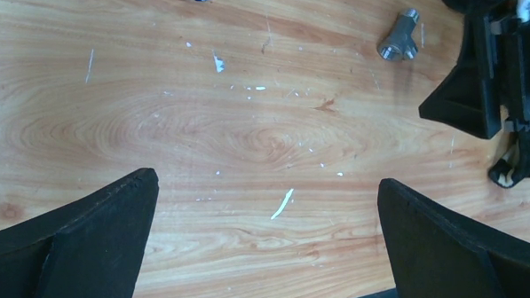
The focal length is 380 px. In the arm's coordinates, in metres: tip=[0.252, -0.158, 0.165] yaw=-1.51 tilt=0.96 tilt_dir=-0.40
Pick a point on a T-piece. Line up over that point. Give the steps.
T-piece: at (399, 39)
Where the gripper would land: (154, 150)
Offset right in the image ≈ 0.235 m
Offset up in the image ≈ 0.106 m
Image right, in the arm's axes = (cos(yaw), sin(yaw)) = (cos(-1.51), sin(-1.51)) = (0.061, -0.998)
Image up, in the arm's axes = (-sin(yaw), cos(yaw)) = (0.998, 0.061)
Move = offset right · image right + offset up · image up = 0.235 · (0.061, -0.998) + 0.106 · (0.998, 0.061) = (0.120, -0.228) m
New position = tip + move = (0.252, -0.158) + (0.120, -0.228) = (0.372, -0.386) m
Length of the move = √(0.120² + (-0.228)²) = 0.258 m
Lined up before the move (within 0.02 m)? 0.258 ≥ 0.02, so no
